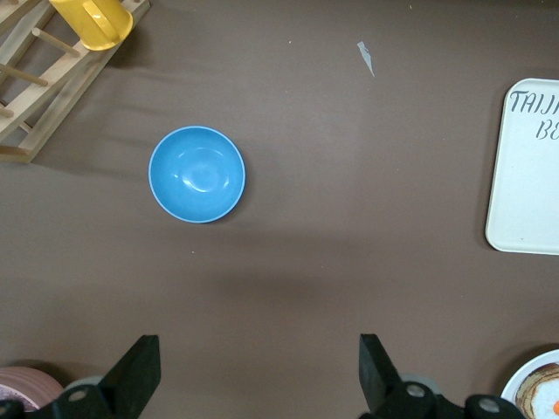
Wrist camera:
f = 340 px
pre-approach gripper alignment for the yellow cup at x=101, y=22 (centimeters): left: 20.5, up: 26.8
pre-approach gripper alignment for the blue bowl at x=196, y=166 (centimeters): left: 11.8, up: 10.2
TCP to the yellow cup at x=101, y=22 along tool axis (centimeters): 25.9
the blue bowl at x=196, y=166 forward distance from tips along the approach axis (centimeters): 35.2
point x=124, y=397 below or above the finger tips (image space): below
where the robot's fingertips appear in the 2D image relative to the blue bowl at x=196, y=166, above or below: below
